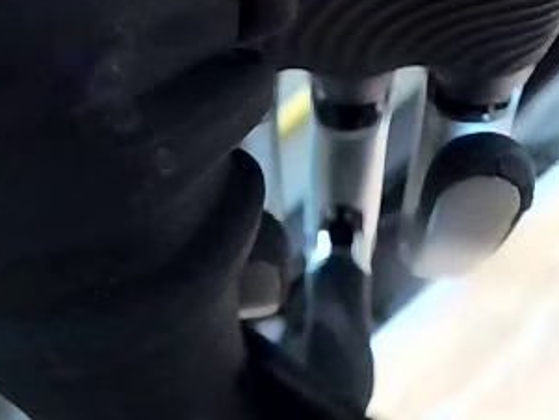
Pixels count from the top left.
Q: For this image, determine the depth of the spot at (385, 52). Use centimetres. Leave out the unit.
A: 8.7
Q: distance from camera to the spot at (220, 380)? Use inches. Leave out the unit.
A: 3.1
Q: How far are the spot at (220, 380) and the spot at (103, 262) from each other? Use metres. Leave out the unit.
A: 0.026
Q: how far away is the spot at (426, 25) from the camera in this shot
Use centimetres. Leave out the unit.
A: 8.2
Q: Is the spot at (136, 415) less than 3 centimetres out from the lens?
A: nope
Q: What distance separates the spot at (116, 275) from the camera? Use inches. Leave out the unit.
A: 2.5
